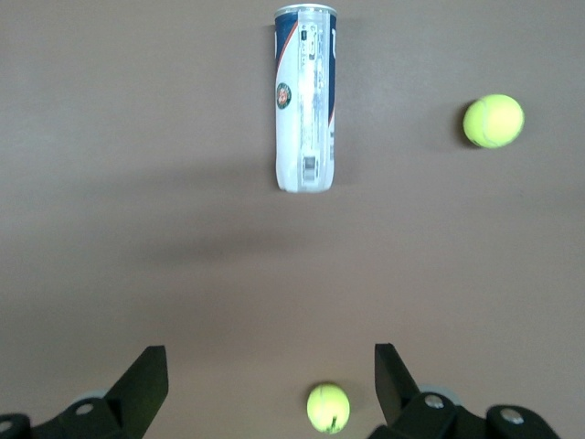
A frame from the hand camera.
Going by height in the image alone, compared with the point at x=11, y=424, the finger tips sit higher.
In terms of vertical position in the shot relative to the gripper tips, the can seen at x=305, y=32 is further up.
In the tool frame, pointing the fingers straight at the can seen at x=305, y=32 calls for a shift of 1.0 inches right and 9.5 inches up.
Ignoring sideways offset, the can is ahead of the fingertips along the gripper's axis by 10.0 inches.
